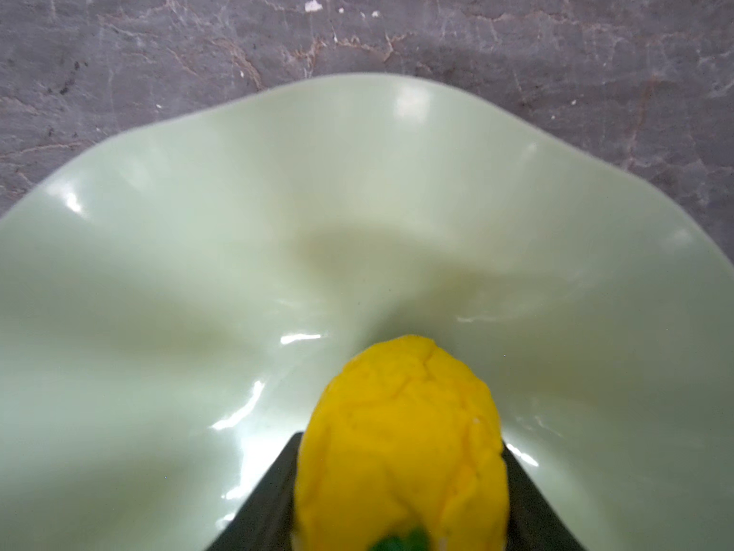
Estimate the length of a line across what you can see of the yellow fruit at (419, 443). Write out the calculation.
Physical size ≈ 4.4 cm
Opposite edges: (301, 443), (502, 443)
Size in pixels = 502 − 301 = 201 px
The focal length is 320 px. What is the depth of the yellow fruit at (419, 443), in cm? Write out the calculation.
Depth = focal length × physical size ÷ size in pixels = 320 × 4.4 ÷ 201 = 7.0 cm
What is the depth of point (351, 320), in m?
0.113
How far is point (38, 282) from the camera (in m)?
0.071
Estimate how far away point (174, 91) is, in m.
0.132
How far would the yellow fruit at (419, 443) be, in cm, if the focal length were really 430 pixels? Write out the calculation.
Depth = focal length × physical size ÷ size in pixels = 430 × 4.4 ÷ 201 = 9.4 cm
